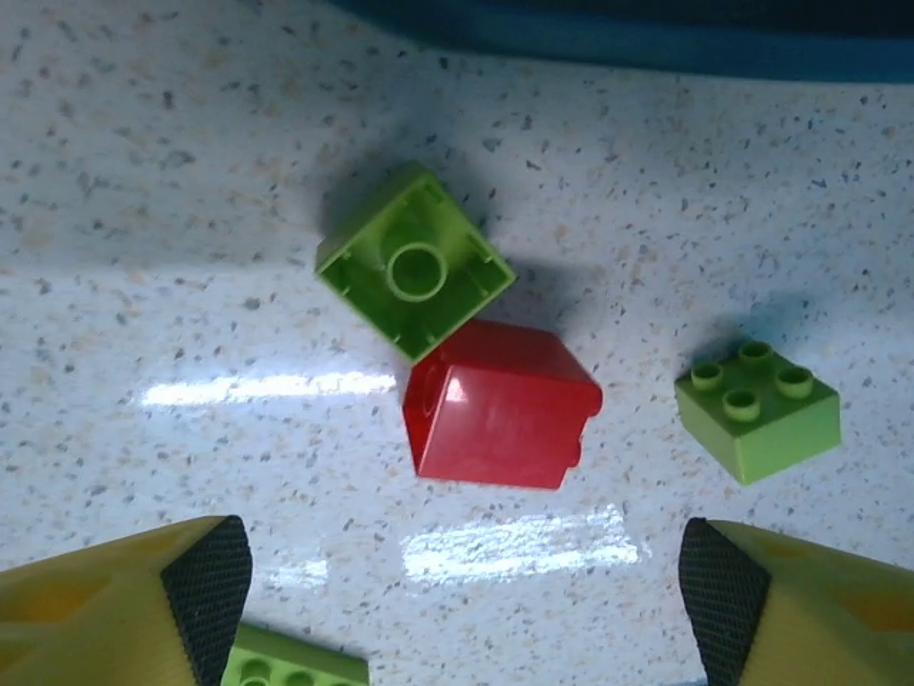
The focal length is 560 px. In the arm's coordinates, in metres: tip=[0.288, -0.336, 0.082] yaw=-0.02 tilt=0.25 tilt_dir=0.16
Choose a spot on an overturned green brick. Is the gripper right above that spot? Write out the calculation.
Overturned green brick: at (414, 276)
Going straight down, the gripper lands at: (423, 420)
Error right in the picture: about 0.000 m
Error up in the picture: about 0.032 m
Picture right, in the arm's axes = (cos(yaw), sin(yaw)) = (cos(-0.02), sin(-0.02)) = (1.000, -0.020)
Picture up, in the arm's axes = (-sin(yaw), cos(yaw)) = (0.020, 1.000)
Move = error right * picture right + error up * picture up = 0.000 * (1.000, -0.020) + 0.032 * (0.020, 1.000) = (0.001, 0.032) m
New position = tip + move = (0.288, -0.336) + (0.001, 0.032) = (0.289, -0.304) m
Distance to move = sqrt(0.001^2 + 0.032^2) = 0.032 m
Lined up (within 0.02 m)? 0.032 >= 0.02, so no
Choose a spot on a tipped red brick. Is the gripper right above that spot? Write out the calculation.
Tipped red brick: at (500, 405)
Going straight down, the gripper lands at: (423, 420)
Error right in the picture: about 0.018 m
Error up in the picture: about 0.003 m
Picture right, in the arm's axes = (cos(yaw), sin(yaw)) = (cos(-0.02), sin(-0.02)) = (1.000, -0.020)
Picture up, in the arm's axes = (-sin(yaw), cos(yaw)) = (0.020, 1.000)
Move = error right * picture right + error up * picture up = 0.018 * (1.000, -0.020) + 0.003 * (0.020, 1.000) = (0.018, 0.003) m
New position = tip + move = (0.288, -0.336) + (0.018, 0.003) = (0.306, -0.333) m
Distance to move = sqrt(0.018^2 + 0.003^2) = 0.018 m
Lined up (within 0.02 m)? 0.018 < 0.02, so yes
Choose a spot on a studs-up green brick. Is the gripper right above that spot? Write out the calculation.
Studs-up green brick: at (757, 408)
Going straight down, the gripper lands at: (423, 420)
Error right in the picture: about 0.091 m
Error up in the picture: about -0.009 m (as if seen from straight overhead; perspective puts the point's pixel above the landing spot)
Picture right, in the arm's axes = (cos(yaw), sin(yaw)) = (cos(-0.02), sin(-0.02)) = (1.000, -0.020)
Picture up, in the arm's axes = (-sin(yaw), cos(yaw)) = (0.020, 1.000)
Move = error right * picture right + error up * picture up = 0.091 * (1.000, -0.020) + (-0.009) * (0.020, 1.000) = (0.091, -0.011) m
New position = tip + move = (0.288, -0.336) + (0.091, -0.011) = (0.379, -0.347) m
Distance to move = sqrt(0.091^2 + (-0.011)^2) = 0.092 m
Lined up (within 0.02 m)? 0.092 >= 0.02, so no
